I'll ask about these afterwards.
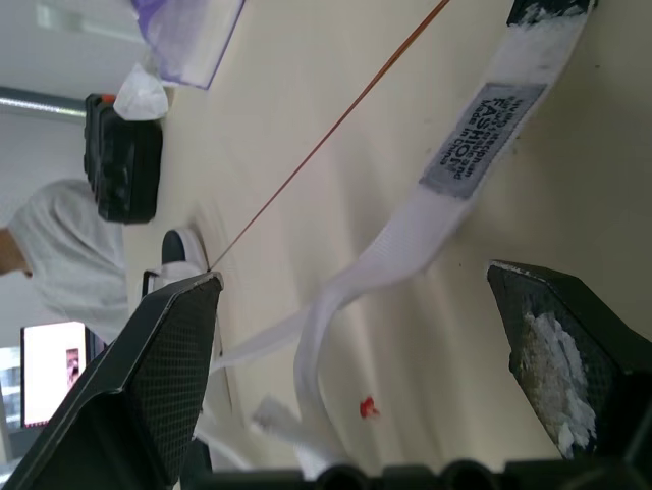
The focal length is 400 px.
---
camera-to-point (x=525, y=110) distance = 10.0 cm
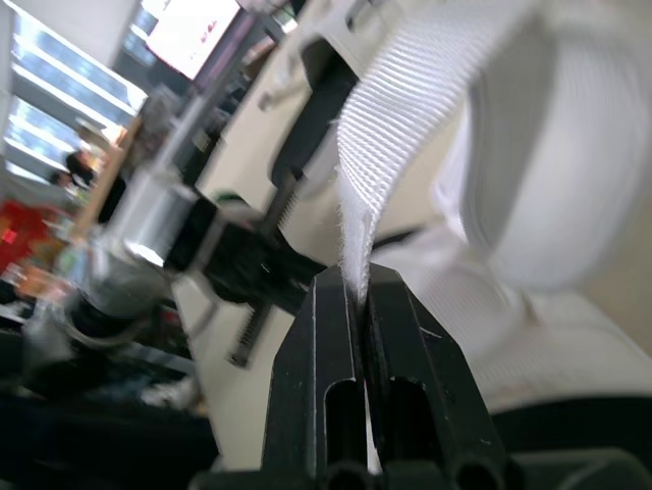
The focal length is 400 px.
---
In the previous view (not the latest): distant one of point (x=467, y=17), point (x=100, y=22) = point (x=100, y=22)
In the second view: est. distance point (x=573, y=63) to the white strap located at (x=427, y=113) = 6.2 cm
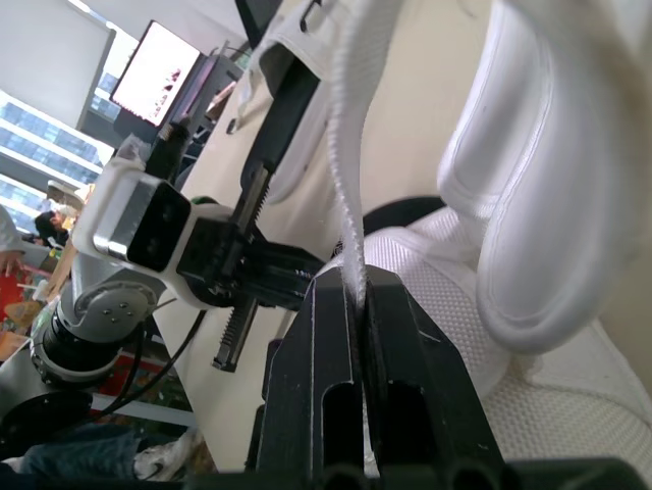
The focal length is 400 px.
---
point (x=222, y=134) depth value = 63.5 cm
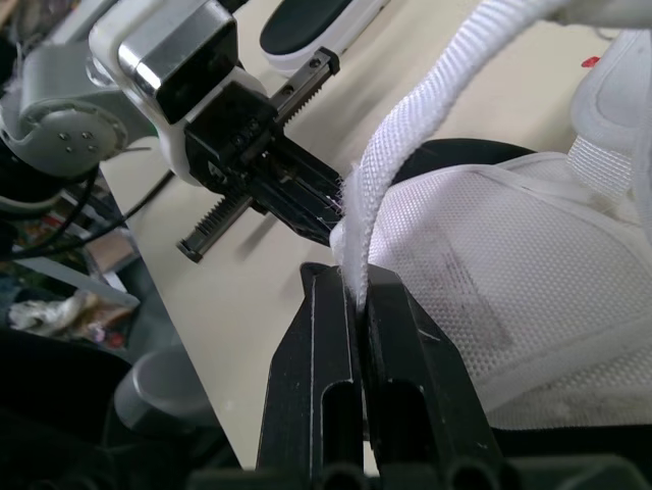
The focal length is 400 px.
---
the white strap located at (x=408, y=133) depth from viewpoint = 6.7 cm
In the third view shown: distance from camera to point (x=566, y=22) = 8.3 cm
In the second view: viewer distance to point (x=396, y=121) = 8.1 cm
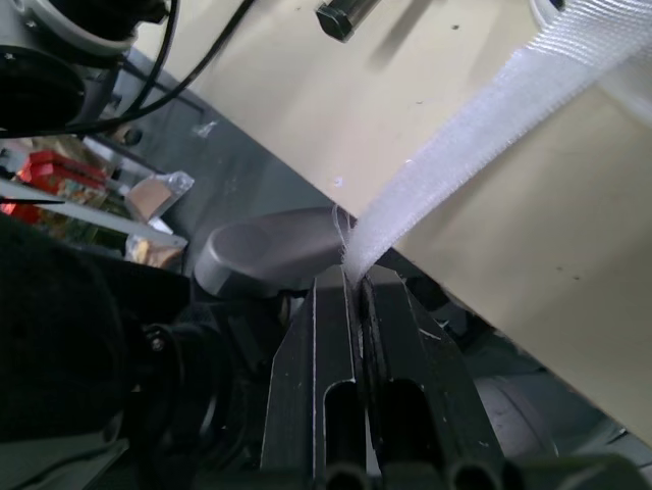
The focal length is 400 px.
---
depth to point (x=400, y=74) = 16.5 cm
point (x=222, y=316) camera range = 32.0 cm
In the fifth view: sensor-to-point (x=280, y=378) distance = 6.5 cm
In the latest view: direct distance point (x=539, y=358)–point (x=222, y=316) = 25.6 cm
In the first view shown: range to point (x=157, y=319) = 7.0 cm
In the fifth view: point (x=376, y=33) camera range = 17.9 cm
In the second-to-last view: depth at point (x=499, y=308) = 9.6 cm
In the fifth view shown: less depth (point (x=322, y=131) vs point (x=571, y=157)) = point (x=571, y=157)
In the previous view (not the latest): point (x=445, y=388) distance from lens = 6.1 cm
